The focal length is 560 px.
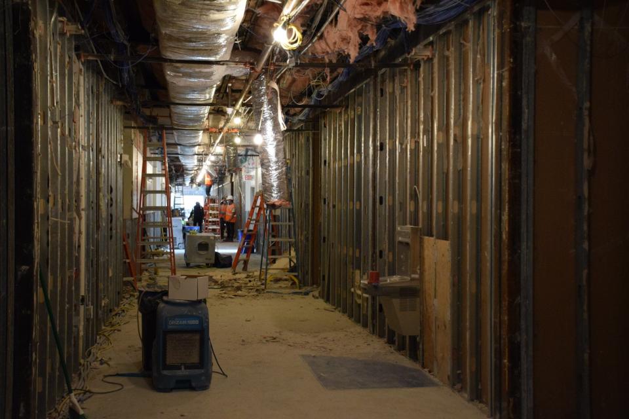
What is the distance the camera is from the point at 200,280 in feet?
16.0

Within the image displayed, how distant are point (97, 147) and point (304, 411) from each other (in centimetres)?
379

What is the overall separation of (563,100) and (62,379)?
14.3ft

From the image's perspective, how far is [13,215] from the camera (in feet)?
9.14

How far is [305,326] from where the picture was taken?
7.24m

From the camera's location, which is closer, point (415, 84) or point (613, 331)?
point (613, 331)

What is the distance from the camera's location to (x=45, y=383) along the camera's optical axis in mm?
3799

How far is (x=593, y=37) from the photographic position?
3.82m

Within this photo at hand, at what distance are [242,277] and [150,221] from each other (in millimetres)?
3729

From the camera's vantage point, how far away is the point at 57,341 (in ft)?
12.4

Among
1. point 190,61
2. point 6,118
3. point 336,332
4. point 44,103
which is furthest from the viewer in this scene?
point 336,332

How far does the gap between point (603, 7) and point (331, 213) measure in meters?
5.45

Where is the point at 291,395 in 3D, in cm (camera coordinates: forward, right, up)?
(459, -19, -154)

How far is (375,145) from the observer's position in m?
6.72

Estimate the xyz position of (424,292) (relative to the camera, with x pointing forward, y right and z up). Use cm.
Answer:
(530, 104, -80)

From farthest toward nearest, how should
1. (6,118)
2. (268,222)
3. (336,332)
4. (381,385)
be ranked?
(268,222) > (336,332) > (381,385) > (6,118)

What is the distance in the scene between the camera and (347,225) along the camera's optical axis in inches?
311

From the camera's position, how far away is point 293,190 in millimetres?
11281

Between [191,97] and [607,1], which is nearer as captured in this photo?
[607,1]

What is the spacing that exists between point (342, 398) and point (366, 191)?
313 cm

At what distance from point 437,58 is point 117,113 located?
4892mm

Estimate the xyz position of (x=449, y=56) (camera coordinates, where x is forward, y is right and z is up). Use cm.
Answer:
(489, 119, 134)

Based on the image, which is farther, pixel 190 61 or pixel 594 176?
pixel 190 61
